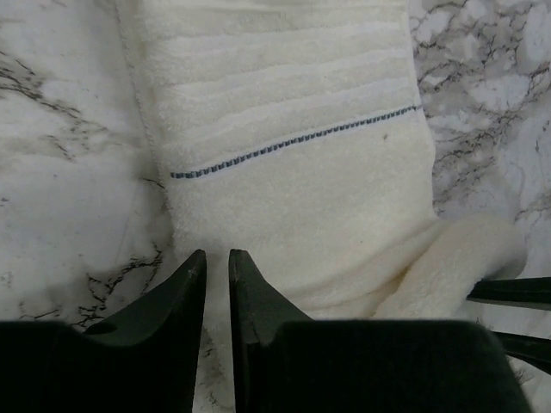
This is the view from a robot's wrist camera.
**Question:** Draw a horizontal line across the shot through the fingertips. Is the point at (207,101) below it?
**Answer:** No.

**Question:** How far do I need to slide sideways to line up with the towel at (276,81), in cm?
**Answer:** Right by 2.6cm.

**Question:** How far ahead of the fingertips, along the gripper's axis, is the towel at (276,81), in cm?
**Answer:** About 7.0cm.

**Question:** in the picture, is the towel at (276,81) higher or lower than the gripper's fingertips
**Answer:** Higher.

